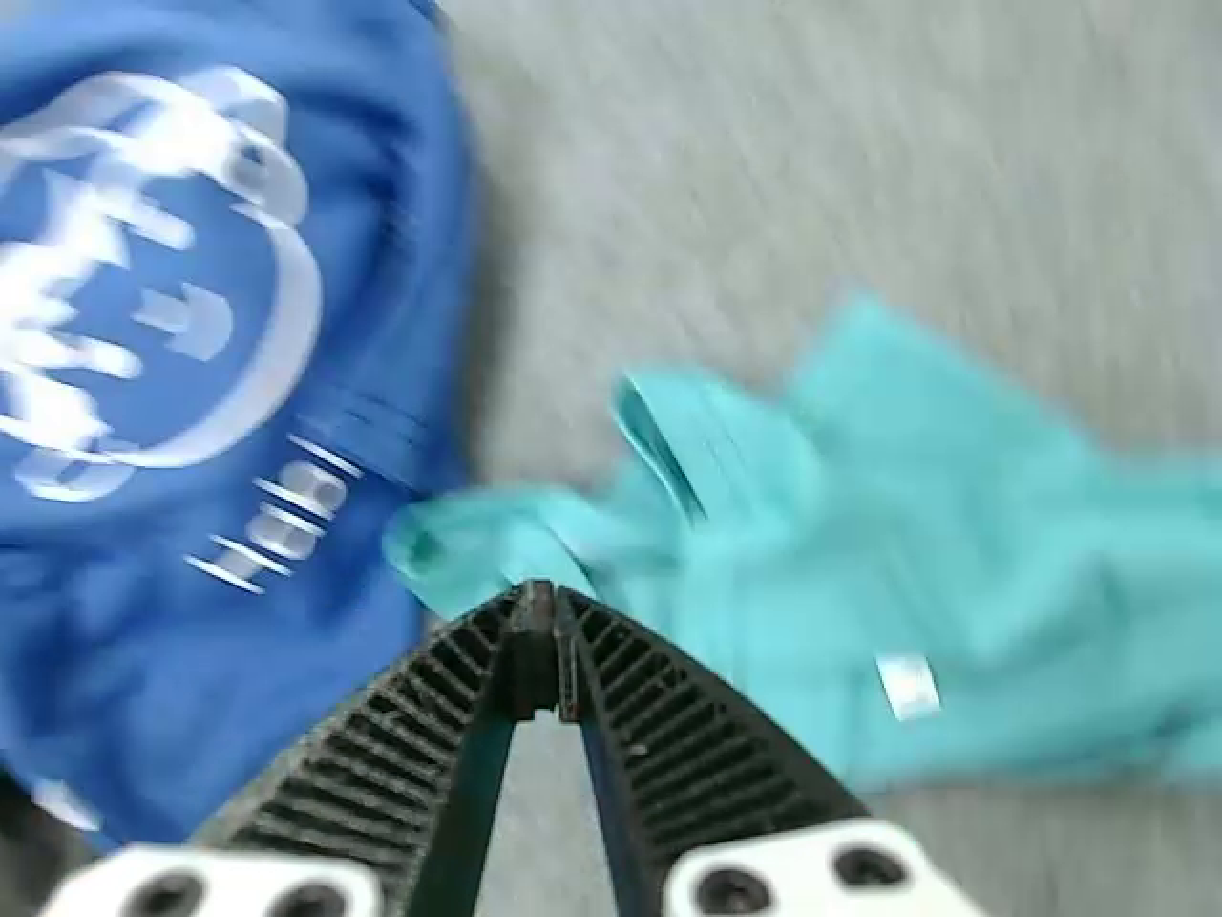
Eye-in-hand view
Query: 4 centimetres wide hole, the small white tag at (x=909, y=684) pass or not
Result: yes
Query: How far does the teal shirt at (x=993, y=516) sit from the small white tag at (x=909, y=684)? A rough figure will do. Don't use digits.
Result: six centimetres
